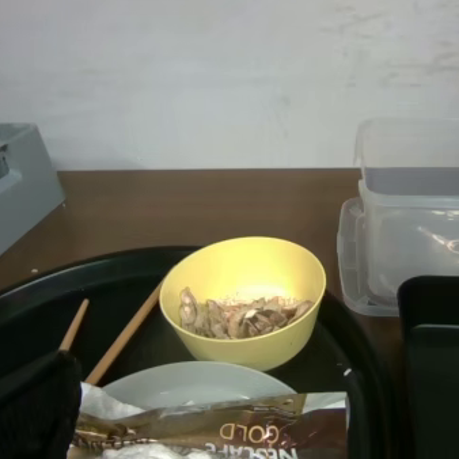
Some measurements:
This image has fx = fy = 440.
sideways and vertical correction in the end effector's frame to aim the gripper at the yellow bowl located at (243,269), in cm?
Left by 3.8 cm, then down by 12.4 cm.

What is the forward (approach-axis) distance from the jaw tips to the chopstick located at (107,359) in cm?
17.4 cm.

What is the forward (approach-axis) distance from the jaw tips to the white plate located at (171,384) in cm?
14.1 cm.

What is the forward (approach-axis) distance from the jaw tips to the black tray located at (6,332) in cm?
21.6 cm.

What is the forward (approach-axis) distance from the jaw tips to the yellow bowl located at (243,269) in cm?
24.3 cm.

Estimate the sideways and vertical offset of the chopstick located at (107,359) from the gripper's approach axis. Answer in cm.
Left by 13.1 cm, then down by 15.8 cm.

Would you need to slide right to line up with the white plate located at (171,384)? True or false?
False.

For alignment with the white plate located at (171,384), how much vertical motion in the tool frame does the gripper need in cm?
Down by 14.9 cm.

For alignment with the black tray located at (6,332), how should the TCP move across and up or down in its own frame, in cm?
Left by 23.5 cm, then down by 17.0 cm.

